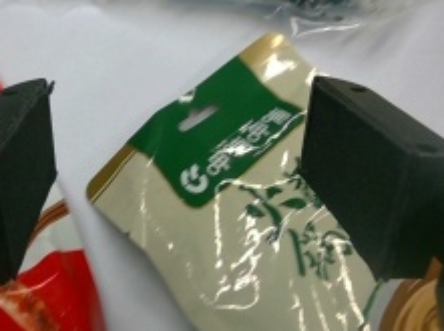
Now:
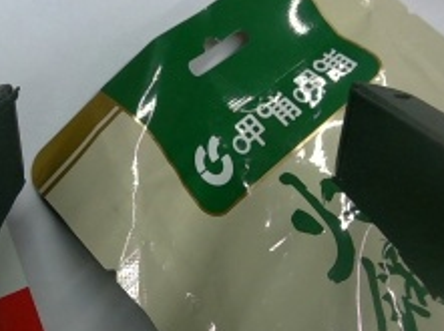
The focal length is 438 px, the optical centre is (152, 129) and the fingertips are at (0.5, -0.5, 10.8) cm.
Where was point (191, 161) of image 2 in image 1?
[178, 179]
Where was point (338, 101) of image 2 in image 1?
[278, 139]
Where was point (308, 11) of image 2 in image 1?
[258, 86]
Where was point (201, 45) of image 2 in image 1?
[187, 113]
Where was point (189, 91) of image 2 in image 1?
[179, 140]
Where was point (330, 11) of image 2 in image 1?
[274, 85]
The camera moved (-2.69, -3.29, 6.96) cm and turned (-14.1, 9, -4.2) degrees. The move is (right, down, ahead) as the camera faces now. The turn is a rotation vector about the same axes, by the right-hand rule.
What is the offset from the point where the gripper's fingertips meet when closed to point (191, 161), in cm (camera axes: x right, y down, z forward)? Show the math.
In image 1: (178, 179)
Lens distortion: small
With the camera's turn undone = (178, 179) rotated by (14.1, -9, 4.2) degrees = (109, 70)
Parallax in y = 70 - 161 = -91 px
Pixels from centre = 70 - 129 = -59 px
Depth = (focal length * move down - pixels from centre * move ahead) / parallax = (438 * (-3.29) - (-59) * 6.96) / (-91) = (-1441.02 - (-410.64)) / (-91) = -1030.38 / (-91) = 11.3 cm
Right of the camera = (x - centre x) * depth / focal length = (191 - 152) * 11.3 / 438 = 1.0 cm
Down from the camera = (y - centre y) * depth / focal length = (161 - 129) * 11.3 / 438 = 0.8 cm
Offset = (right, down, depth) - fingertips = (1.0, 0.8, 11.3) - (0.5, -0.5, 10.8) = (0.5, 1.3, 0.5) cm
Between the fingers? maybe
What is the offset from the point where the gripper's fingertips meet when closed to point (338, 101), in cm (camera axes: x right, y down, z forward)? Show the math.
In image 1: (278, 139)
Lens distortion: small
With the camera's turn undone = (278, 139) rotated by (14.1, -9, 4.2) degrees = (211, 38)
Parallax in x = 211 - 338 = -127 px
Pixels from centre = 211 - 152 = 59 px
Depth = (focal length * move right - pixels from centre * move ahead) / parallax = (438 * (-2.69) - 59 * 6.96) / (-127) = (-1178.22 - 410.64) / (-127) = -1588.86 / (-127) = 12.5 cm
Right of the camera = (x - centre x) * depth / focal length = (338 - 152) * 12.5 / 438 = 5.3 cm
Down from the camera = (y - centre y) * depth / focal length = (101 - 129) * 12.5 / 438 = -0.8 cm
Offset = (right, down, depth) - fingertips = (5.3, -0.8, 12.5) - (0.5, -0.5, 10.8) = (4.8, -0.3, 1.7) cm
Between the fingers? no
